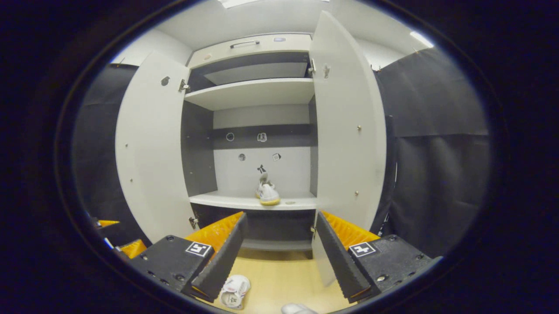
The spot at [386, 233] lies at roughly 33.6 inches from the camera.
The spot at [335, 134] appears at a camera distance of 10.2 inches.
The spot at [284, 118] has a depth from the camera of 26.1 inches.
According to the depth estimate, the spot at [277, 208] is 16.6 inches from the camera.
